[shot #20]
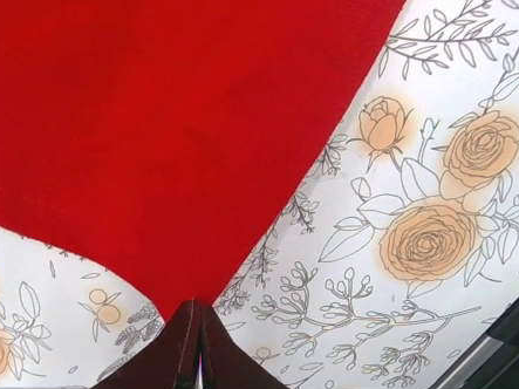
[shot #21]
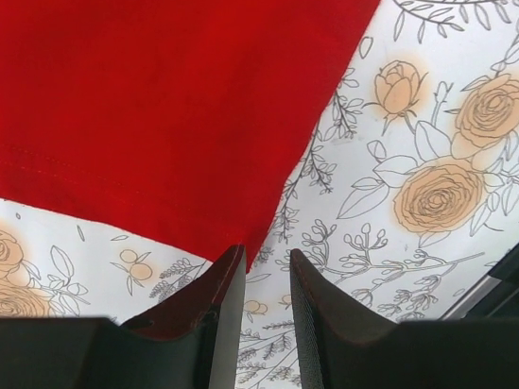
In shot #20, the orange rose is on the right.
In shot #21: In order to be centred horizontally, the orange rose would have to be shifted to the left.
